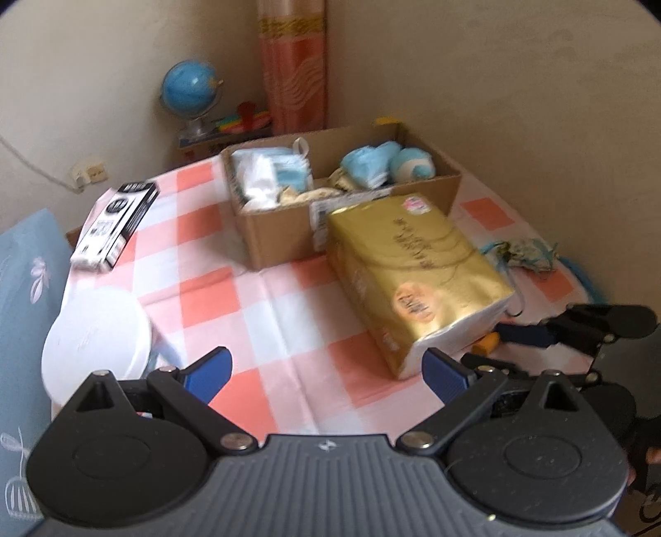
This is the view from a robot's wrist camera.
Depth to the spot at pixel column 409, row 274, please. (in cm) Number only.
20.1
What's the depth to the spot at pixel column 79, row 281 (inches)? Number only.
11.0
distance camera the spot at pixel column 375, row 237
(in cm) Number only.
22.4
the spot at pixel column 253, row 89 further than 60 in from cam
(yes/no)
no
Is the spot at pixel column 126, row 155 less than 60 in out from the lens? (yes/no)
yes
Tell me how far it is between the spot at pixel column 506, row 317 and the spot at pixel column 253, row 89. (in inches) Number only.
47.0
